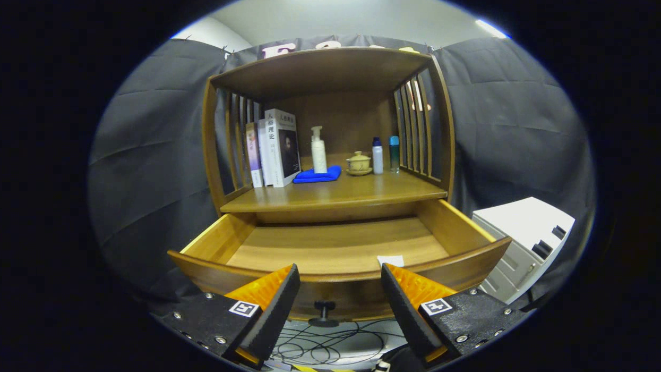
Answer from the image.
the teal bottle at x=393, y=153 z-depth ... 57.3 cm
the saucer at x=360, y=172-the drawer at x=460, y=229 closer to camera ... The drawer
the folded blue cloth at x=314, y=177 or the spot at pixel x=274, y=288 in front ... The spot at pixel x=274, y=288
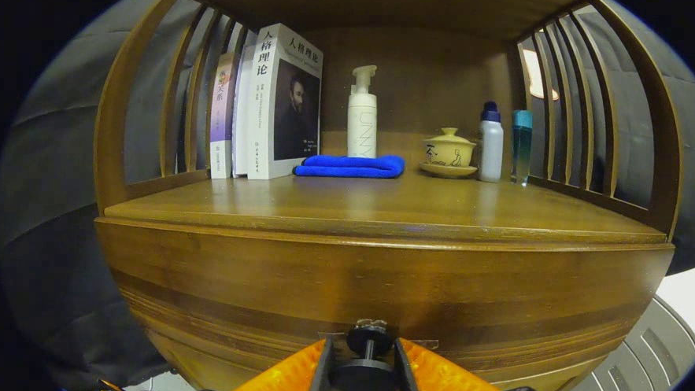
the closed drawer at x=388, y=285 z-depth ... 11.7 cm
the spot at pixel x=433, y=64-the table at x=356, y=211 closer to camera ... The table at x=356, y=211
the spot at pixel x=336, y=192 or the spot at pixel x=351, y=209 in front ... The spot at pixel x=351, y=209
